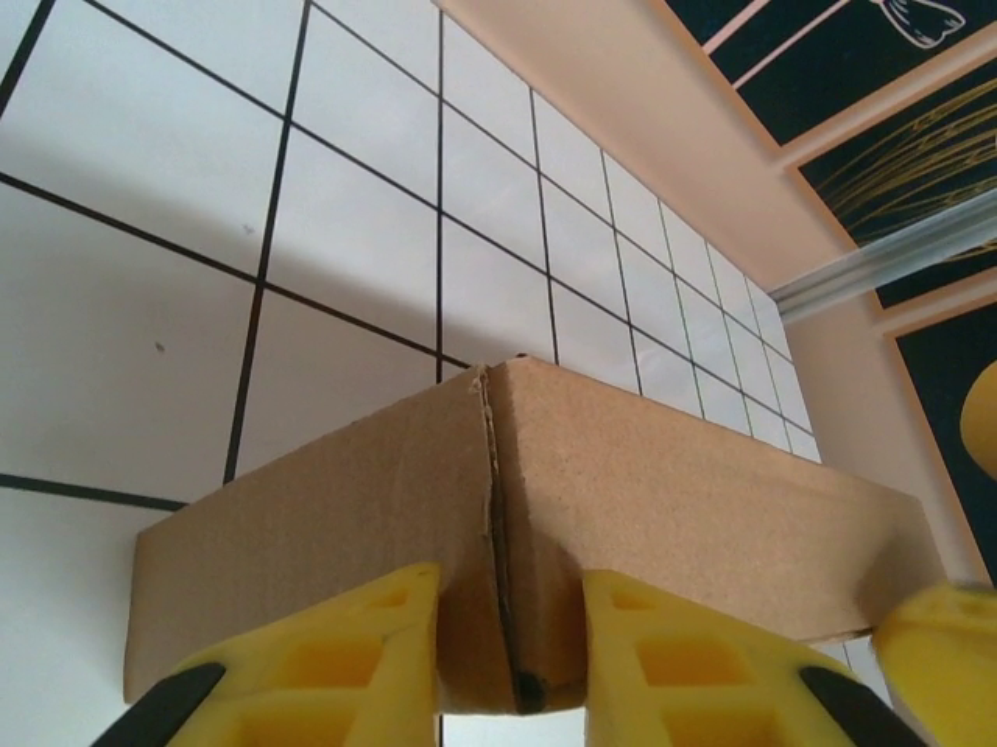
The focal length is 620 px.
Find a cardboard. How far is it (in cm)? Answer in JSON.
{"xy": [524, 473], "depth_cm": 9.2}
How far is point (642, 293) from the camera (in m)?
0.539
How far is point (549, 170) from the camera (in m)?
0.493
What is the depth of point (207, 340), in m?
0.237
